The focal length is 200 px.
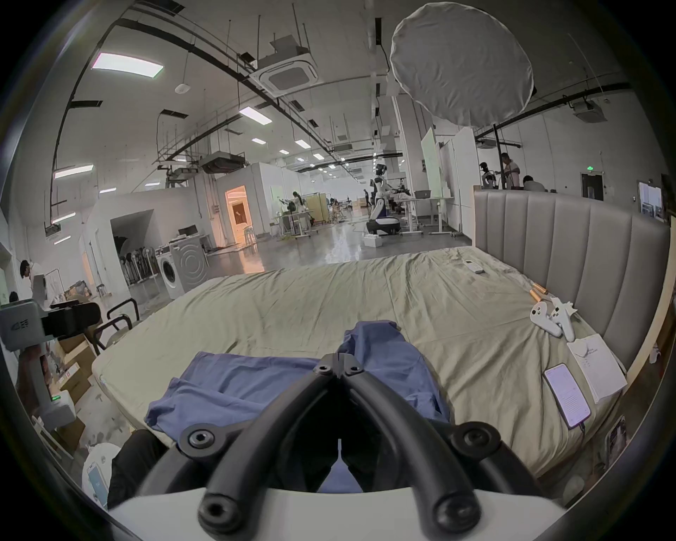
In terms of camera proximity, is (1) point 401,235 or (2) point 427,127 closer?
(1) point 401,235

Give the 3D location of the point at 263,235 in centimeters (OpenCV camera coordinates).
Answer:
(-286.7, -135.9, 720.7)

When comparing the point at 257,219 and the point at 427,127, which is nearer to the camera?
the point at 427,127

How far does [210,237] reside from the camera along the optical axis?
22.216 feet

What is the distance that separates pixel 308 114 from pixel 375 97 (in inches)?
111.17

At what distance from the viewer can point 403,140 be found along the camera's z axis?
16.440ft

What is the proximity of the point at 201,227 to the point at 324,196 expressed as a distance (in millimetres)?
5142

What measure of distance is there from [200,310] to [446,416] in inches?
42.10

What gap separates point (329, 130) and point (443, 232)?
261.29 inches

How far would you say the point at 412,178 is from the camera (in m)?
5.234

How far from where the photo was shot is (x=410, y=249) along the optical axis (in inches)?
115.50

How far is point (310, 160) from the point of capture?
7.363 m

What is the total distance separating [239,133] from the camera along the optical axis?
5973 mm

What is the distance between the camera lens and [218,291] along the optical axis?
106.7cm

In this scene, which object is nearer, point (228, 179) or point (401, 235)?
point (401, 235)

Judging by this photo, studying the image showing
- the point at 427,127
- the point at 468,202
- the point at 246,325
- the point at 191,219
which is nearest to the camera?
the point at 246,325

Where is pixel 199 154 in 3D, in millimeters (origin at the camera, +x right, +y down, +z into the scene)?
(-5310, -4447, 5544)

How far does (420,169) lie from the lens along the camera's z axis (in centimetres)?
508.5

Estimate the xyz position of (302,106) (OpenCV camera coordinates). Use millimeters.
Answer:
(-1363, -6264, 5868)

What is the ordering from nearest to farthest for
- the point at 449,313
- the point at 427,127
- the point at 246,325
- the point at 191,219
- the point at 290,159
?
the point at 449,313, the point at 246,325, the point at 427,127, the point at 191,219, the point at 290,159

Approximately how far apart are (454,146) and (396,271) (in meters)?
3.155

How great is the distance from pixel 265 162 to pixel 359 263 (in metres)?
8.211

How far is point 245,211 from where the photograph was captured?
7.135 meters
